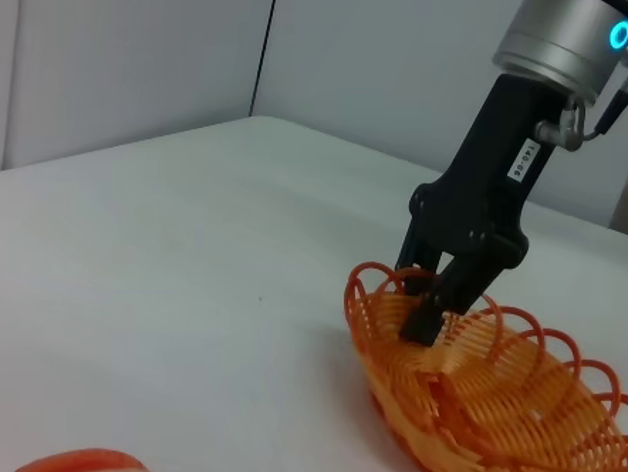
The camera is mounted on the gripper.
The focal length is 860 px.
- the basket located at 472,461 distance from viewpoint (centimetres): 34.4
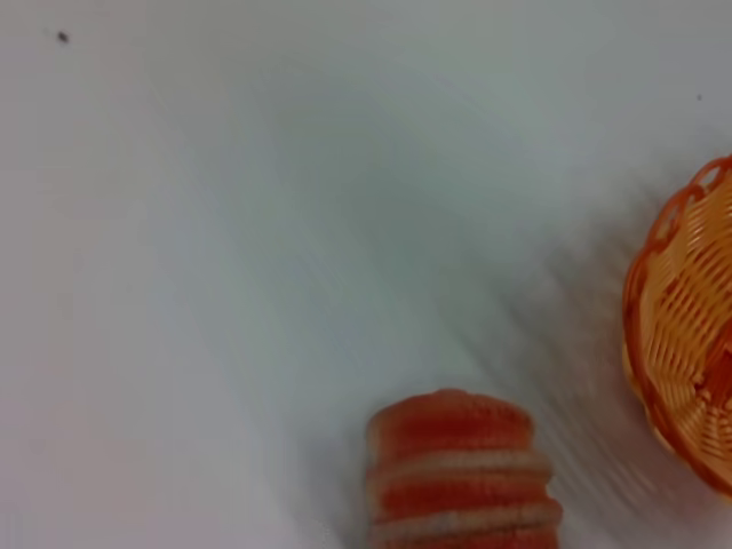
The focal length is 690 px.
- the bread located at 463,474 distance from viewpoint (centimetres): 20.0
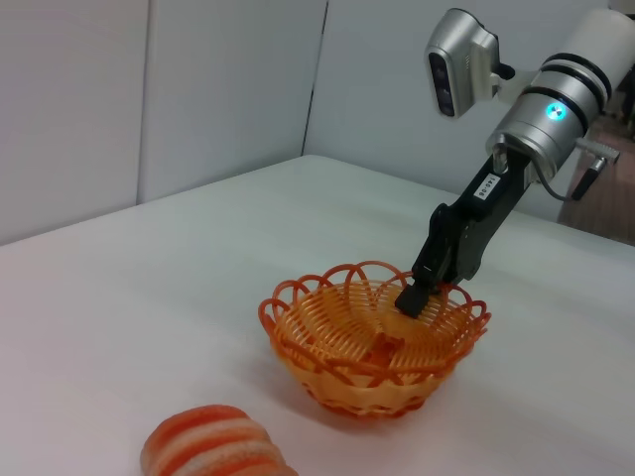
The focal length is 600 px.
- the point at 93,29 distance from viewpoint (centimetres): 47.2
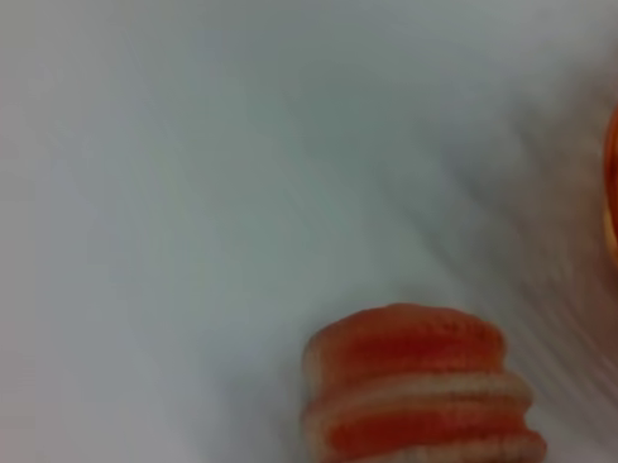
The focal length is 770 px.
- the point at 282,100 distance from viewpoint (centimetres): 25.2
